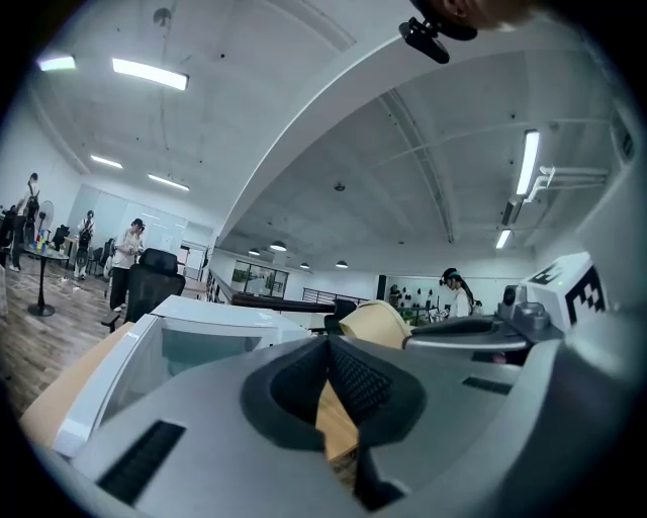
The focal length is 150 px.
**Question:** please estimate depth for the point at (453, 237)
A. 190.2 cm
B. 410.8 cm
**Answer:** B

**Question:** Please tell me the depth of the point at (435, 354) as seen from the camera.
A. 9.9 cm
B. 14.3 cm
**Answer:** A

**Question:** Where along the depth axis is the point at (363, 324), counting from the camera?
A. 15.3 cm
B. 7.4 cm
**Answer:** A

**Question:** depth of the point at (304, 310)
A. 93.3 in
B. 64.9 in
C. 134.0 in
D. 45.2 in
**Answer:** D

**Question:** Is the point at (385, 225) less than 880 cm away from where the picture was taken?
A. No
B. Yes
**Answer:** B

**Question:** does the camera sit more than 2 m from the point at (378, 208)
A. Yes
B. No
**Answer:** A

